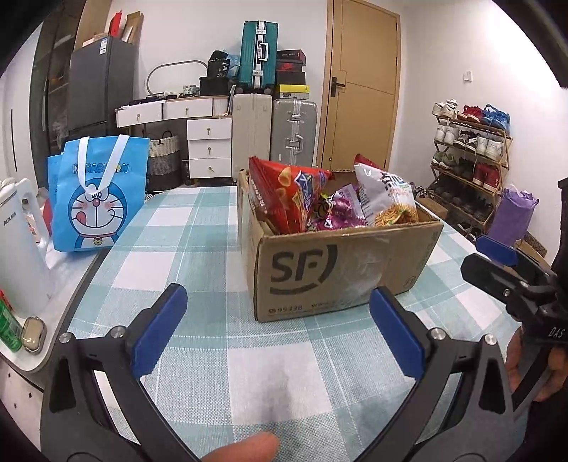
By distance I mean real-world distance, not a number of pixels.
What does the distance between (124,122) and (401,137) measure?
11.796 ft

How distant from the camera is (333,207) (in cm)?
24.2

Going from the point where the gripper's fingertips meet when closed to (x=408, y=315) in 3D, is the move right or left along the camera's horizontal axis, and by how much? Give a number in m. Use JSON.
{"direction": "right", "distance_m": 0.057}

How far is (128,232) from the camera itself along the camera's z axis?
1.211ft

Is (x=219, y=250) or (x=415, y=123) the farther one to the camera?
(x=415, y=123)

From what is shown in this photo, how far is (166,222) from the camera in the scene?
1.357 ft

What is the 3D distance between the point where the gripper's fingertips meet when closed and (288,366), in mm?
122

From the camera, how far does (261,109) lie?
66.26 inches

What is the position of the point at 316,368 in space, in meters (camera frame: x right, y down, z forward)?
(0.040, 0.147, 0.183)

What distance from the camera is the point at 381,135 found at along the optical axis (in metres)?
2.796

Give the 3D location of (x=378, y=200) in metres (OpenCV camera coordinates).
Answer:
(0.123, -0.028, 0.247)

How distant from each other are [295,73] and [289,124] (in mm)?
598

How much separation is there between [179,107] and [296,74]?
1.149m

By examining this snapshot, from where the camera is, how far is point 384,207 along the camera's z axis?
23.9 cm

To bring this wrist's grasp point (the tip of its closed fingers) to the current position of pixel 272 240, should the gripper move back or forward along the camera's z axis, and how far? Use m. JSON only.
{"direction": "forward", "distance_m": 0.041}

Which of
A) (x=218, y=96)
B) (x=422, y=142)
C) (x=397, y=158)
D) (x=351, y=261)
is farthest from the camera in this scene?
(x=397, y=158)

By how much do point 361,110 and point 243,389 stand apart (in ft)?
10.515

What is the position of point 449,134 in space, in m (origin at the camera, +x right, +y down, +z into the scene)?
(1.540, -0.789, 1.384)

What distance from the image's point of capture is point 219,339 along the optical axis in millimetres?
207

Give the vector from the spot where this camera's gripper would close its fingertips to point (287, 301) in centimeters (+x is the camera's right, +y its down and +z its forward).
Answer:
(1.1, 4.7, 8.7)

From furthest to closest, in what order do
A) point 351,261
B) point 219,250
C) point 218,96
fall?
point 218,96 → point 219,250 → point 351,261

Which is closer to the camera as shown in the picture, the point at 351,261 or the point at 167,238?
the point at 351,261

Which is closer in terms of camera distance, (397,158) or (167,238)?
(167,238)

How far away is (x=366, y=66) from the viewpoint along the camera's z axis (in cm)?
227.4

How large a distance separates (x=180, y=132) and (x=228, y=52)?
109.0 centimetres

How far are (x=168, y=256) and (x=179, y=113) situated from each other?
1.886 metres

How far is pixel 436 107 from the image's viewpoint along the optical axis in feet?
5.037
